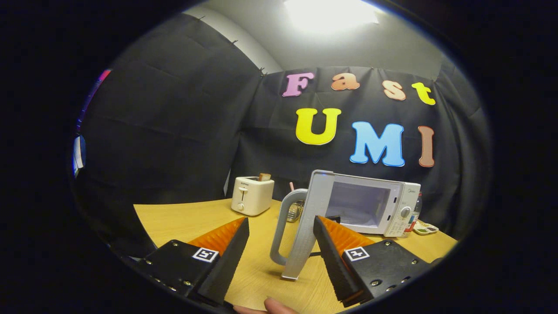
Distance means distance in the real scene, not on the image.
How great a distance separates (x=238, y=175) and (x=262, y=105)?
0.689 meters

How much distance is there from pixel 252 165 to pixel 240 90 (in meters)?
0.744

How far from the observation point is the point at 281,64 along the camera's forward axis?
2069mm

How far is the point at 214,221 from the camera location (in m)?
0.395

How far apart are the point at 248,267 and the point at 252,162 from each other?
34.40 inches

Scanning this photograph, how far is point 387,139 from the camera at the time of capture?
689 millimetres

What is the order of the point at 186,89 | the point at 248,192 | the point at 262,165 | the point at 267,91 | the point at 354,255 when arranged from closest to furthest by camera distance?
the point at 354,255
the point at 248,192
the point at 186,89
the point at 262,165
the point at 267,91

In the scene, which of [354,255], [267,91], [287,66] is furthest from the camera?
[287,66]

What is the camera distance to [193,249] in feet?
0.206

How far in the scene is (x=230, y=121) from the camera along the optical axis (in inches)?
39.44

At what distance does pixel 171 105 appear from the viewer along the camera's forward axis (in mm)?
567

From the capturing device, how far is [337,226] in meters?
0.117

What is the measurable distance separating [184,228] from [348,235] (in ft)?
1.352

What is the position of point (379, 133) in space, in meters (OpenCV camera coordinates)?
(0.599, -0.209, 0.720)

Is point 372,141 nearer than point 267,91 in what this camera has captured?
Yes

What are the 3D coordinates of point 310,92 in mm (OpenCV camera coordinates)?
(222, -641, 991)

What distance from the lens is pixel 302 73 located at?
3.529 feet

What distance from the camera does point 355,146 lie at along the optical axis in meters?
0.780

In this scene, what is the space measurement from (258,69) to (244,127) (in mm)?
785

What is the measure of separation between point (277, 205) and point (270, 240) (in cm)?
34.0

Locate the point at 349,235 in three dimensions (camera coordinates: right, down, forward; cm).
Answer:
(5.7, 7.1, 9.7)

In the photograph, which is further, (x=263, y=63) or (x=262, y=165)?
(x=263, y=63)
